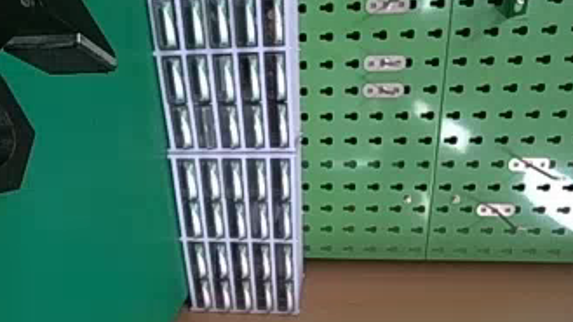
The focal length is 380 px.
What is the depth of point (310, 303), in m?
0.793
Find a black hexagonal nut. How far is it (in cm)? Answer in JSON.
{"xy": [4, 129], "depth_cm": 28.0}
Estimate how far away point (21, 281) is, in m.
0.348
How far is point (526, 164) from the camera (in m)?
0.755
